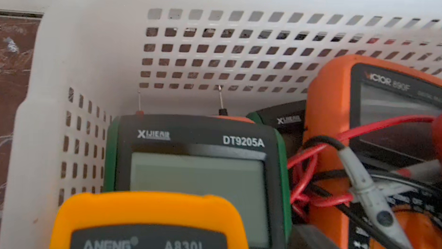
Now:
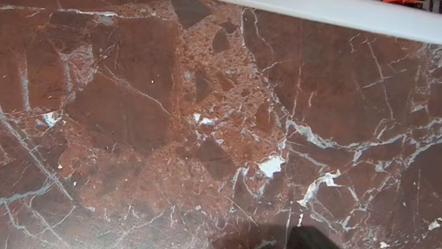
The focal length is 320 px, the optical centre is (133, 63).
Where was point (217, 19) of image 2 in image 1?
out of view
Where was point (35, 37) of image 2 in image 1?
out of view
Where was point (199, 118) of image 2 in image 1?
out of view
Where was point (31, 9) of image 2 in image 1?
out of view
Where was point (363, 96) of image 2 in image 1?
out of view
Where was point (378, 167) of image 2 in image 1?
out of view
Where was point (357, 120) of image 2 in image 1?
out of view
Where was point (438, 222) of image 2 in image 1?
out of view
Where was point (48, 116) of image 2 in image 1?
out of view
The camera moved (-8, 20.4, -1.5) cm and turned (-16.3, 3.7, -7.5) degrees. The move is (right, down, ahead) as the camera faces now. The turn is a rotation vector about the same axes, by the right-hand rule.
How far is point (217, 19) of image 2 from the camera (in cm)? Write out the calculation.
Match in image 1: out of view, so can't triangulate
Estimated depth: about 24.7 cm
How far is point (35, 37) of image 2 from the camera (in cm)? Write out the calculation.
Match in image 1: out of view, so can't triangulate
Estimated depth: about 22.7 cm
